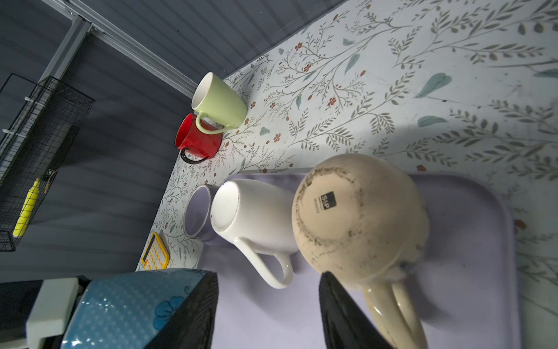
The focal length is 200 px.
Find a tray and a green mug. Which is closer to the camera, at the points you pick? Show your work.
Tray: pixel (462, 286), depth ≈ 14.2 cm
Green mug: pixel (218, 103), depth ≈ 40.4 cm
Depths: 14.2 < 40.4
Closer: tray
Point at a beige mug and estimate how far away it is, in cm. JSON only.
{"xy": [361, 224], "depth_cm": 12.0}
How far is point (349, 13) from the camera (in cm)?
32.7
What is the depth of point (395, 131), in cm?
21.3
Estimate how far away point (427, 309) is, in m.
0.15
